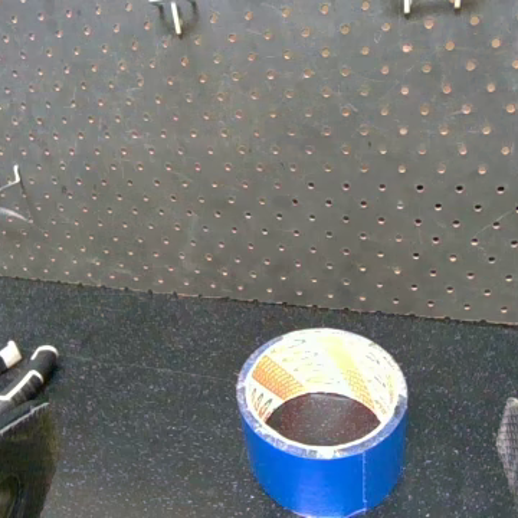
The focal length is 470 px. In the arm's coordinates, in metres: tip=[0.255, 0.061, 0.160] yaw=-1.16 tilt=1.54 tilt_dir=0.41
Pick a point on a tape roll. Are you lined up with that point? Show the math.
Tape roll: at (324, 417)
Where the gripper would land if it went straight down: below the picture
Offset right in the picture ~ 0.013 m
Offset up in the picture ~ 0.135 m
Picture right, in the arm's axes = (cos(yaw), sin(yaw)) = (cos(-1.16), sin(-1.16)) = (0.399, -0.917)
Picture up, in the arm's axes = (-sin(yaw), cos(yaw)) = (0.917, 0.399)
Move = offset right * picture right + offset up * picture up = 0.013 * (0.399, -0.917) + 0.135 * (0.917, 0.399) = (0.129, 0.042) m
New position = tip + move = (0.255, 0.061) + (0.129, 0.042) = (0.384, 0.103) m
Length of the move = sqrt(0.129**2 + 0.042**2) = 0.136 m
Lined up (within 0.02 m)? 0.136 >= 0.02, so no
